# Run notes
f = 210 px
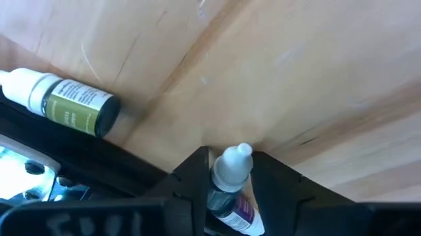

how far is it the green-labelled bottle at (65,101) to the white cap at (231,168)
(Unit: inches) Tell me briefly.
That's roughly 2.9 inches.
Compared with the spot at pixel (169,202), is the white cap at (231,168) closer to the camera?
no
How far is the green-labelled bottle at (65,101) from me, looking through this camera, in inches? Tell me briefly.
Estimated at 3.3 inches.
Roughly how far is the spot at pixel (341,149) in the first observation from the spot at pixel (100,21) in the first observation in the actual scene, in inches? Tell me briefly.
Just about 4.2 inches.
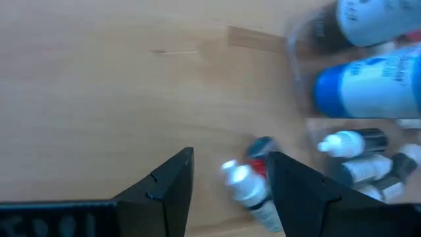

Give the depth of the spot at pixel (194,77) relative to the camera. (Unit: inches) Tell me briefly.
Its depth is about 4.9 inches.
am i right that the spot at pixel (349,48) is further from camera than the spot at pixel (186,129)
yes
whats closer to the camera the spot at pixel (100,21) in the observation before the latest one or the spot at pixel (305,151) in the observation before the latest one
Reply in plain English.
Should be the spot at pixel (100,21) in the observation before the latest one.
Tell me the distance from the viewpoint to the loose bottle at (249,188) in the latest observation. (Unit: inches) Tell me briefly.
Looks like 4.9 inches.
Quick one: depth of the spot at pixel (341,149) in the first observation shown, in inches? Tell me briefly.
3.6 inches, roughly.
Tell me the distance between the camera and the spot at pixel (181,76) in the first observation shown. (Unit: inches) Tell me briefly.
Maybe 3.2 inches.
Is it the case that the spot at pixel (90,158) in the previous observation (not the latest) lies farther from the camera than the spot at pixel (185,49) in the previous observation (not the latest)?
yes
